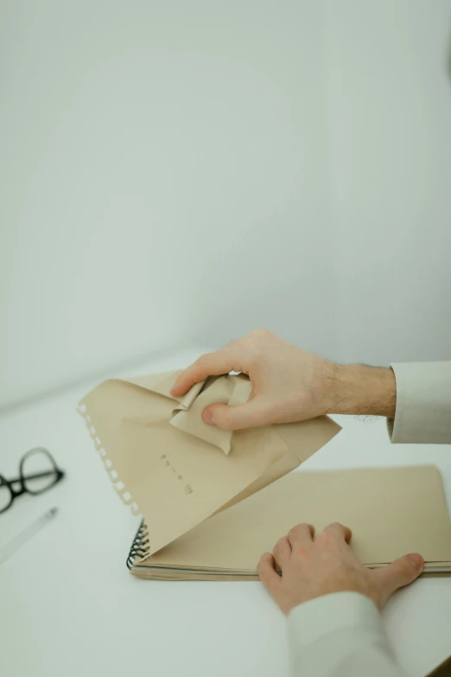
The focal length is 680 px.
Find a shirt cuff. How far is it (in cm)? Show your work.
Position in the image: (331, 616)
Endpoints: (289, 626), (375, 607)
Apparent size = √((375 - 289)² + (626 - 607)²) = 88 px
Physical size ≈ 8.0 cm
Depth = focal length · physical size / apparent size = 680 · 8.0 / 88 = 61.8 cm
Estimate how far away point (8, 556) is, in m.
0.752
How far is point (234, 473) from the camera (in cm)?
70.5
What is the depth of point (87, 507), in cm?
81.9
